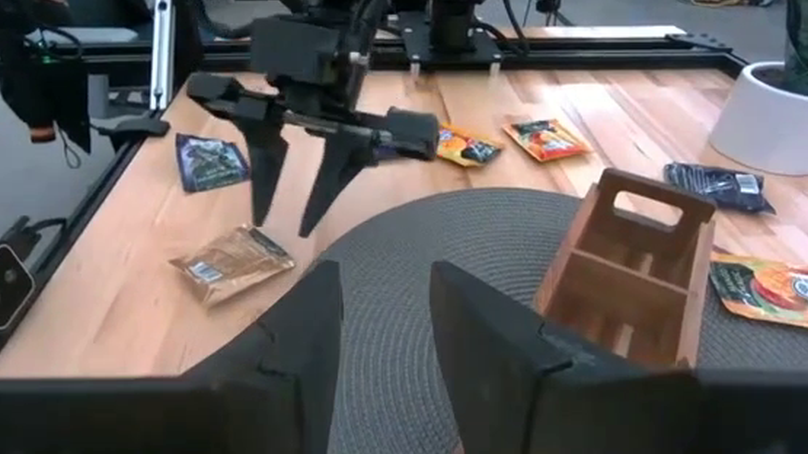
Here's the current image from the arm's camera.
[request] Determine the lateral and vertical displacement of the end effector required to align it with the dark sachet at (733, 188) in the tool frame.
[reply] Right 323 mm, down 76 mm
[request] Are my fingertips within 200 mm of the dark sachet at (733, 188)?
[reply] Nope
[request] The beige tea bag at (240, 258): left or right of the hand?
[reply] Left
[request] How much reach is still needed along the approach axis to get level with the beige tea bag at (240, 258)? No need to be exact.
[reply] 218 mm
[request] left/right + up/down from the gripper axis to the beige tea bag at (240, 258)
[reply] Left 89 mm, down 107 mm
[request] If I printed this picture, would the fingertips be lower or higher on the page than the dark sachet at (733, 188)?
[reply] Lower
